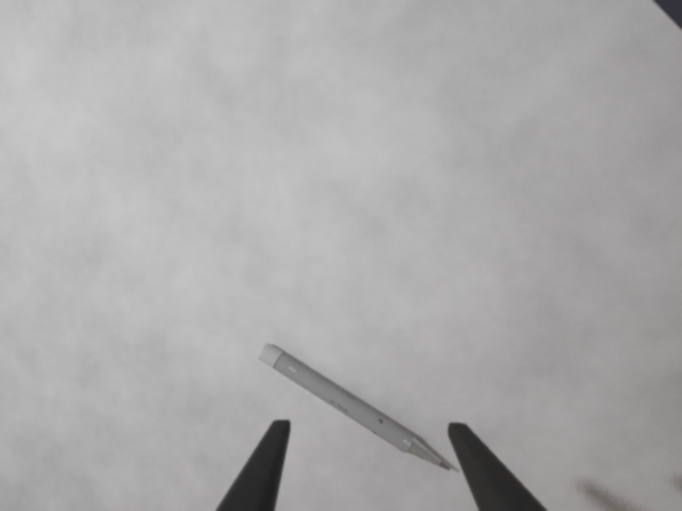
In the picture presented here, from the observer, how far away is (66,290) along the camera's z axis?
275 mm

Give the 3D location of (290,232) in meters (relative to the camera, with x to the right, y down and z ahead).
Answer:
(-0.032, -0.014, 0.227)

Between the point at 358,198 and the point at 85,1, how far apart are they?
22.8 cm

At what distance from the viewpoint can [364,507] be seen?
236mm

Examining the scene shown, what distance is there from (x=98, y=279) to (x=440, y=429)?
10.14 inches

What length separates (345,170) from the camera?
21.5 cm

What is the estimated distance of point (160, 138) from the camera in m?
0.241

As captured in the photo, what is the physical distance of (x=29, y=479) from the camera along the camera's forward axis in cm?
30.7

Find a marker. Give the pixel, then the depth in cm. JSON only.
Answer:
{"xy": [346, 404], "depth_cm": 22.0}

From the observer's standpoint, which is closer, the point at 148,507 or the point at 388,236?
the point at 388,236

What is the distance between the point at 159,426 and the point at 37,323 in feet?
0.420

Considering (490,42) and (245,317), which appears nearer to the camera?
(490,42)

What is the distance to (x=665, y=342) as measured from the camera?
0.186 metres

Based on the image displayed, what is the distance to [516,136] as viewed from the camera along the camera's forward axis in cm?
19.2

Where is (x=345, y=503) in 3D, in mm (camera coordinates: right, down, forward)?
(3, 163, 239)

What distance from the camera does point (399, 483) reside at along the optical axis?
22.9 centimetres

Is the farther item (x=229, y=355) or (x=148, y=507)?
(x=148, y=507)

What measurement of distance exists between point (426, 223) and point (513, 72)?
0.088 meters
